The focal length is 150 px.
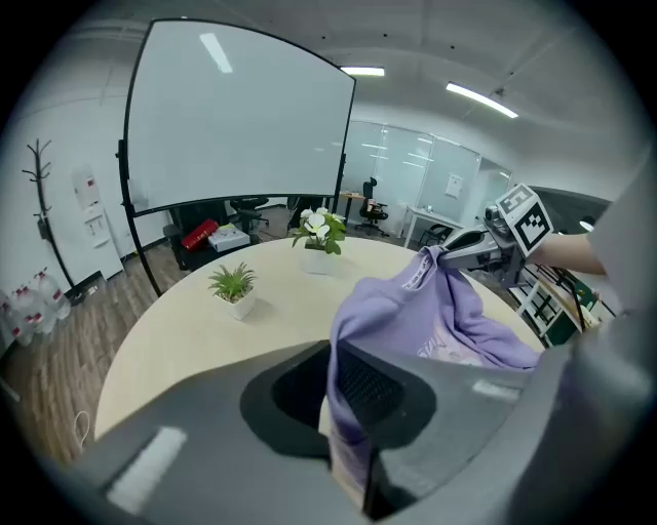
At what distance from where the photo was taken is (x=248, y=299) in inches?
8.95

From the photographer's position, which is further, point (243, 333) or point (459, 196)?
point (459, 196)

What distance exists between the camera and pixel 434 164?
2.54 meters

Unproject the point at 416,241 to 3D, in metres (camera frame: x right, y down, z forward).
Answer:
(1.945, -0.556, 3.230)

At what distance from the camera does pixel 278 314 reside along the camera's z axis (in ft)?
0.83

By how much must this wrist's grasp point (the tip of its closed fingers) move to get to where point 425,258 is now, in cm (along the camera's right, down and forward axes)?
(14.9, -6.5, 12.2)

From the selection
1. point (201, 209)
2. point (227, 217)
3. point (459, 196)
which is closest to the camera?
point (201, 209)

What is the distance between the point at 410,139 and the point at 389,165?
724 mm

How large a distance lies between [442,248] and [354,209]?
3.43 meters

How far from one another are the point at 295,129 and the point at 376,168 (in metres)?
2.93

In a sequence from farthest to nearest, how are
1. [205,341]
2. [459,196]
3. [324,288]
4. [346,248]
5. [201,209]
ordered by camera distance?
[459,196]
[201,209]
[346,248]
[324,288]
[205,341]

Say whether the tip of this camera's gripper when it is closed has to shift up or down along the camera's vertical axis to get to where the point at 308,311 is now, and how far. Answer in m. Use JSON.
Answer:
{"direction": "down", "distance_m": 0.028}

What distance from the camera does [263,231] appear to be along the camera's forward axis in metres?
2.45

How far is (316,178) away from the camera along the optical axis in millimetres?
926

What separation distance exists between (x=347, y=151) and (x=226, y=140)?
328.8cm

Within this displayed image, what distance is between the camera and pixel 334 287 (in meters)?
0.34

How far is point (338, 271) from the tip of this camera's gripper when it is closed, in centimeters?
29.0

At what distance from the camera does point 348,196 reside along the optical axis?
94.41 inches

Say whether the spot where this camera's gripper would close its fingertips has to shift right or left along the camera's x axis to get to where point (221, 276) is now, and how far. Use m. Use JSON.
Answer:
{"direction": "left", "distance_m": 0.167}

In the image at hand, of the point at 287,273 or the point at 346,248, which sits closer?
the point at 287,273

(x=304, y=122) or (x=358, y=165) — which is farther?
(x=358, y=165)

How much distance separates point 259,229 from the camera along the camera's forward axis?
247.6 centimetres

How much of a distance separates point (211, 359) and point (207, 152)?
0.77 meters

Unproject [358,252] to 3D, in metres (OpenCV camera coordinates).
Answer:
(0.096, -0.045, 0.516)

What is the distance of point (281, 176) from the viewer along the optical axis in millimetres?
769

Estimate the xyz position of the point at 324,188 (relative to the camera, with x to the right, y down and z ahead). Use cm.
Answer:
(-3.7, -54.1, 100.8)

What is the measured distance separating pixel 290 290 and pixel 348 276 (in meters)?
0.15
